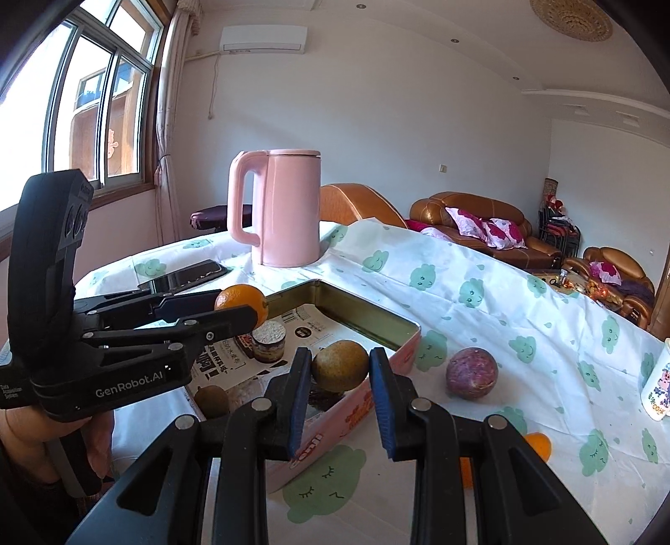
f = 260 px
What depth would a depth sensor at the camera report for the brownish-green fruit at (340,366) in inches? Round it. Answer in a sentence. The range from the camera to the brownish-green fruit at (340,366) is 4 inches.
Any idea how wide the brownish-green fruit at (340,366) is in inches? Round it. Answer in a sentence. To fit around the brownish-green fruit at (340,366), the fingers should spread 1 inch.
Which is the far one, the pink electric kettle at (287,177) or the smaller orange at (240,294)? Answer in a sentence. Of the pink electric kettle at (287,177) and the smaller orange at (240,294), the camera is farther from the pink electric kettle.
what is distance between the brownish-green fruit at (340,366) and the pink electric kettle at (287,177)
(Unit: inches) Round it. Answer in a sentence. The actual distance between the brownish-green fruit at (340,366) and the pink electric kettle at (287,177) is close to 15 inches.
